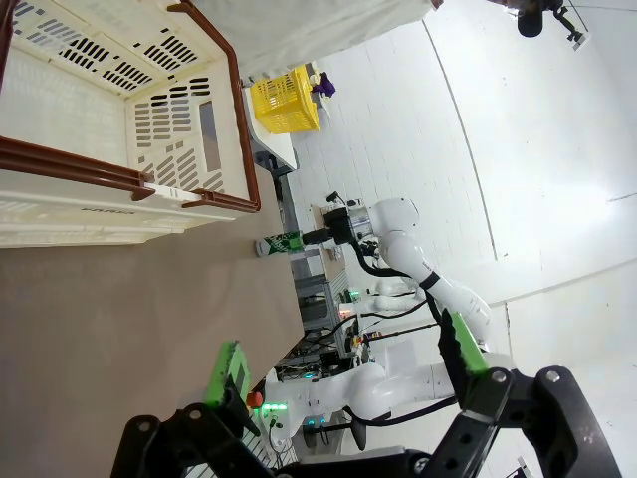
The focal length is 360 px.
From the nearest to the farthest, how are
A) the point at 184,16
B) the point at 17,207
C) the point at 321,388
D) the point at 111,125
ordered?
the point at 17,207 < the point at 184,16 < the point at 111,125 < the point at 321,388

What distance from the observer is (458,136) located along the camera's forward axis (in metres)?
3.734

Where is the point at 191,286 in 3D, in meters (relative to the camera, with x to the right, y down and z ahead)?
(-0.232, 0.075, 0.624)

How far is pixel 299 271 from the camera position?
366.8cm

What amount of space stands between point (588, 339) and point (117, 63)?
15.569 feet

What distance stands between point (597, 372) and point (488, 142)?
10.218ft

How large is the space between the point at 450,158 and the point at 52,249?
157.32 inches

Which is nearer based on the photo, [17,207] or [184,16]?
[17,207]

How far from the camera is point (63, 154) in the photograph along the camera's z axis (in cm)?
15.6

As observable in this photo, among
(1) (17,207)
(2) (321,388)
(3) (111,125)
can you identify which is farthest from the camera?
(2) (321,388)

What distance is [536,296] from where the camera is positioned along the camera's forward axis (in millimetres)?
3566

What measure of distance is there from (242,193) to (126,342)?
10.06 inches

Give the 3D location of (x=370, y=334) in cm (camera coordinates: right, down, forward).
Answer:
(47.5, 83.1, 328.1)

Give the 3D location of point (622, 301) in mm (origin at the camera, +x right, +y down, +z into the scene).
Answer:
(3589, 666, 3167)

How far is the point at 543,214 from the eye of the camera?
3490 millimetres

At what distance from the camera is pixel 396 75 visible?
12.701 feet

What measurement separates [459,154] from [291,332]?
3366mm

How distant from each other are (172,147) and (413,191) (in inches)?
146.30

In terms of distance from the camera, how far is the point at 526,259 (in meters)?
3.593

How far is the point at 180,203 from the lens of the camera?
30.9 cm

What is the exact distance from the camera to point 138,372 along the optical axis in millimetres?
434

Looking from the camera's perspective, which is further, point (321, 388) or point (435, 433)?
point (435, 433)

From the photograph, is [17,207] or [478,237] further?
[478,237]
